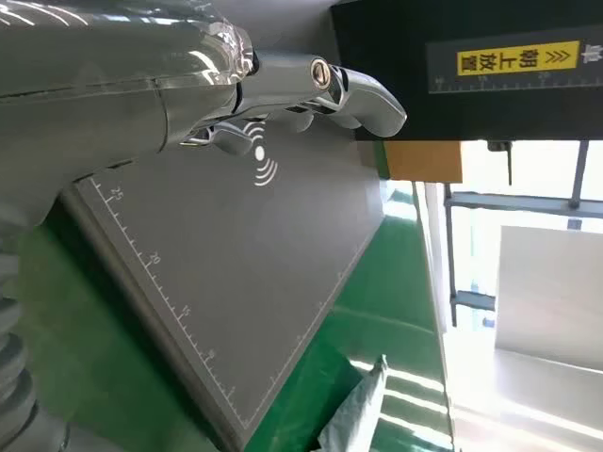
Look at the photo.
Operator: How far back from the lens is point [566, 55]?
Robot: It's roughly 301mm from the lens.
Operator: Is point [182, 409] at less than 200mm from the camera? (Y/N)
Robot: N.
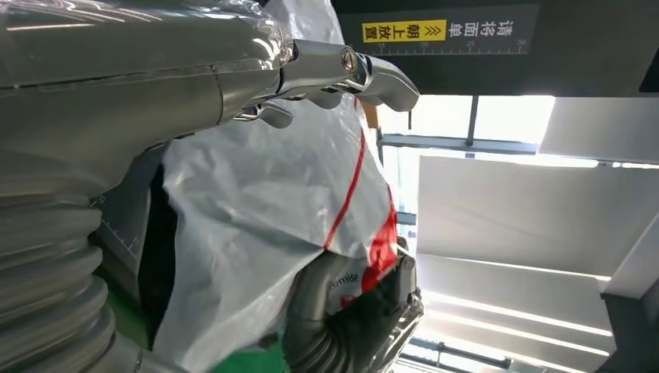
Operator: How far back from the lens is point [637, 64]?
Robot: It's roughly 292mm from the lens.
Operator: Is point [502, 45] at less than 100mm from the camera? (Y/N)
Robot: N.
